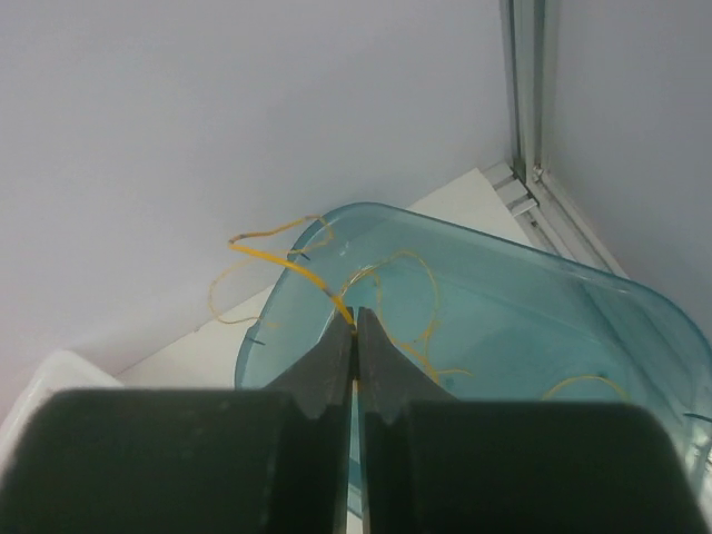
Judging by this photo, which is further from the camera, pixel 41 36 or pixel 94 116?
pixel 94 116

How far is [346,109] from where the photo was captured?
0.369 meters

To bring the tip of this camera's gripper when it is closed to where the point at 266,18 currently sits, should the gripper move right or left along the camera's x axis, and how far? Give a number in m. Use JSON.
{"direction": "left", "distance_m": 0.062}

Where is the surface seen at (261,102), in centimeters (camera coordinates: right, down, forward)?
(-7.7, -12.7, 33.4)

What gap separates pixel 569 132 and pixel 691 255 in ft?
0.490

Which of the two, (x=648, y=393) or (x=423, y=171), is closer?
(x=648, y=393)

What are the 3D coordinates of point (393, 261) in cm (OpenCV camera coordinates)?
(3.5, -0.6, 48.6)

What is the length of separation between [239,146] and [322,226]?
4.80 inches

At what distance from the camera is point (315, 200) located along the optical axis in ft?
1.476

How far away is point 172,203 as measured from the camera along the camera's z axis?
1.255 ft

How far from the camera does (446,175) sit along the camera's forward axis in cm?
49.7

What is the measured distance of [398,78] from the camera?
363 mm

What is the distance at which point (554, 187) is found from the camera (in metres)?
0.486

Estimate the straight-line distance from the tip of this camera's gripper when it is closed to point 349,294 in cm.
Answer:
34.2

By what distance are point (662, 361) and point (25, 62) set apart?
18.87 inches

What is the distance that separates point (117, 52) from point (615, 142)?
0.364 m

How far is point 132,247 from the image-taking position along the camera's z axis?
0.407 m

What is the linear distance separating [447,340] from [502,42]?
0.912 ft

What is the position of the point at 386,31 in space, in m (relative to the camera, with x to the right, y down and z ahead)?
(0.018, -0.176, 0.325)

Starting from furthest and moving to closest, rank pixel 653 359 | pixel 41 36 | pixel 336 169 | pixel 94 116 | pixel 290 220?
pixel 290 220 > pixel 336 169 > pixel 653 359 > pixel 94 116 > pixel 41 36

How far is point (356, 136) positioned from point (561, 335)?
265 millimetres

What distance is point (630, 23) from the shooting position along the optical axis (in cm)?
26.3

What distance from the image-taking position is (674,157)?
291 millimetres

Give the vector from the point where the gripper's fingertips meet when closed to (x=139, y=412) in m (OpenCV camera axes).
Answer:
(-0.016, -0.006, -0.116)

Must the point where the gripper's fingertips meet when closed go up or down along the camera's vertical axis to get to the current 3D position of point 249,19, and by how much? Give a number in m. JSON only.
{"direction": "up", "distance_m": 0.178}

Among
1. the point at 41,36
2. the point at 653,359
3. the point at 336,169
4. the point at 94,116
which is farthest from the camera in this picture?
the point at 336,169

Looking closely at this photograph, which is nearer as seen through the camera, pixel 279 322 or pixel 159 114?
pixel 159 114
